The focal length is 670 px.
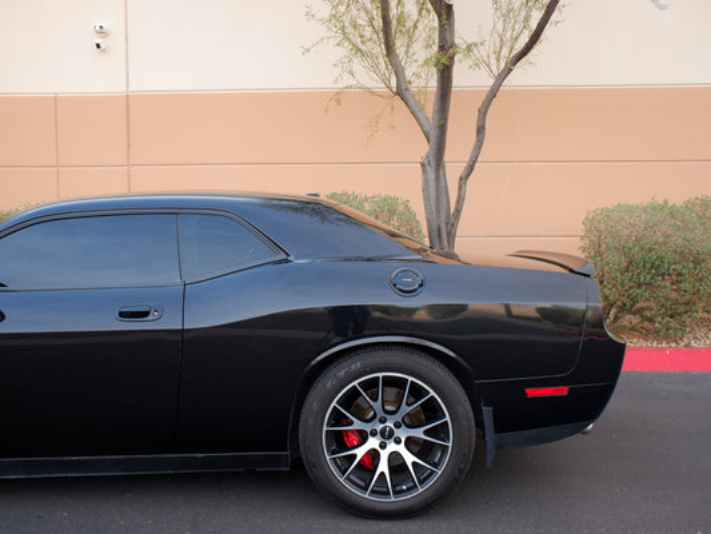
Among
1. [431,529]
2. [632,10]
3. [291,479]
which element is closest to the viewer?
[431,529]

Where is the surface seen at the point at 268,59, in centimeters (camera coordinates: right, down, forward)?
(-111, -265, 855)

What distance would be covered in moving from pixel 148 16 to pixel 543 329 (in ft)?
24.2

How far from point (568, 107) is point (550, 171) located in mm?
834

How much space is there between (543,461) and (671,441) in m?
0.91

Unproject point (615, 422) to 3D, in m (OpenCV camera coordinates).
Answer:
(1.71, 1.02, 4.41)

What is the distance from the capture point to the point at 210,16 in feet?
28.0

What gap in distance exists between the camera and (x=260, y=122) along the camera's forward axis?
8.61 metres

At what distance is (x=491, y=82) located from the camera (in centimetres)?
845

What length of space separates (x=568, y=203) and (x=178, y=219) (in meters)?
6.48

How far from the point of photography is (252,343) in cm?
299

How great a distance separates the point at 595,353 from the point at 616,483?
84 cm

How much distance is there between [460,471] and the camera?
301 centimetres

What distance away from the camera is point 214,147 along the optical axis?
8638 millimetres

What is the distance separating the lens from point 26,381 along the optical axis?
2.98 metres

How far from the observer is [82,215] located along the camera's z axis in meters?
3.25

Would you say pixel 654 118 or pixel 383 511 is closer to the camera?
pixel 383 511

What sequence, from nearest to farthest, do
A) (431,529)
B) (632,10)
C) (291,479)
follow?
(431,529) → (291,479) → (632,10)

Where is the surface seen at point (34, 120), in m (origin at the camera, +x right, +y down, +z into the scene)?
(-4.14, -1.88, 8.65)

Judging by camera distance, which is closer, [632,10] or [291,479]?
[291,479]

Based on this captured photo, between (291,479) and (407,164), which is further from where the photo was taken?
(407,164)

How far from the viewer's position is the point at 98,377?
2982 millimetres

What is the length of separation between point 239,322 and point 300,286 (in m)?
0.32
